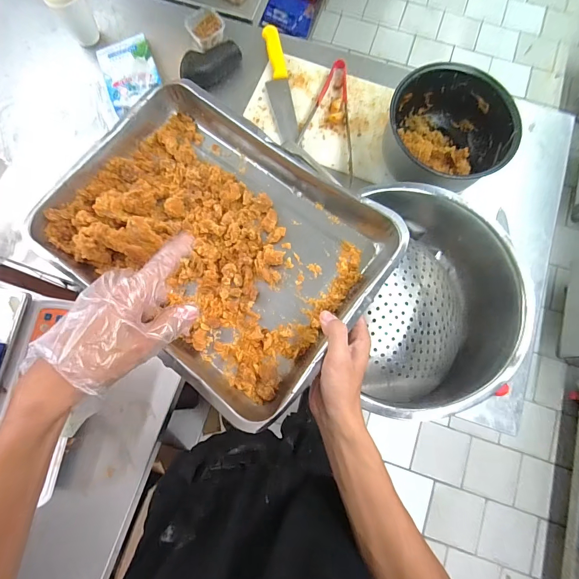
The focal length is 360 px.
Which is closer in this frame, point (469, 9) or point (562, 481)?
point (562, 481)

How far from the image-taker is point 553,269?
159.2 centimetres

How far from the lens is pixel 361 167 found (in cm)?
75.3

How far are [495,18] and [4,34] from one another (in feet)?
8.368

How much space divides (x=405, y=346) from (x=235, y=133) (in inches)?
14.89

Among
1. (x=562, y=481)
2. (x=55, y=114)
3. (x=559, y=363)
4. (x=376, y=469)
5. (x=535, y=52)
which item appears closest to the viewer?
(x=376, y=469)

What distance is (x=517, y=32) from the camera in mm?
2147

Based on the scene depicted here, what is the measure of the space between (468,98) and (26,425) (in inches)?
34.62

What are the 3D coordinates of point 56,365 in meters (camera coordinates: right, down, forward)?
(-0.171, 0.056, 0.261)

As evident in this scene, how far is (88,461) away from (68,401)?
45.2 centimetres

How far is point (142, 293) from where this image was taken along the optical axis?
0.302 m

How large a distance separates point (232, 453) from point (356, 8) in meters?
2.426

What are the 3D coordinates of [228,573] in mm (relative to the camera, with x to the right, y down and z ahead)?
(-44, 208, 261)

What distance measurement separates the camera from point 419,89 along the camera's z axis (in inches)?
28.91

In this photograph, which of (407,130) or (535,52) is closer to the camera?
(407,130)

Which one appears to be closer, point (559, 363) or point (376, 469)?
point (376, 469)

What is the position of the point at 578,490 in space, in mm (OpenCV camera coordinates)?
(994, 692, 1225)

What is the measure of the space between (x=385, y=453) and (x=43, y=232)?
1.471 metres

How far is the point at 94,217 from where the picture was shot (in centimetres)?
44.6

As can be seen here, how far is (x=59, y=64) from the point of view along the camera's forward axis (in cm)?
88.1

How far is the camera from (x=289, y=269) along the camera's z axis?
43.6 centimetres

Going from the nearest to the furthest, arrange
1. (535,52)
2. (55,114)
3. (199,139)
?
(199,139) < (55,114) < (535,52)

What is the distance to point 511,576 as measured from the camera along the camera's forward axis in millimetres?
1292
